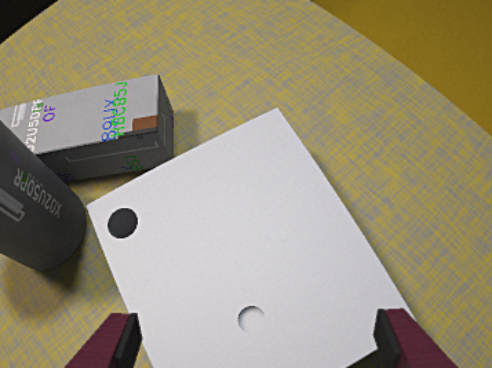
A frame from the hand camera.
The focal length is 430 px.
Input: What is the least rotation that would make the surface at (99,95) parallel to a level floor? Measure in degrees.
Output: 0°.
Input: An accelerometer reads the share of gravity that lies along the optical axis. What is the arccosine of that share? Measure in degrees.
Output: 26°.
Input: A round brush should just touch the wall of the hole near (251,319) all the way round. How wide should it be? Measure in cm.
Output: 1.4 cm.
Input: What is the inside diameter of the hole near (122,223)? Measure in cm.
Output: 1.9 cm.
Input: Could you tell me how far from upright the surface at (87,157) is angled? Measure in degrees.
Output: 0°.
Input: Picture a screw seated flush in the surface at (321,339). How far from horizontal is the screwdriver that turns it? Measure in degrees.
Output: 90°.
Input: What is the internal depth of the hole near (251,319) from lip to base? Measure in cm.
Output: 0.4 cm.
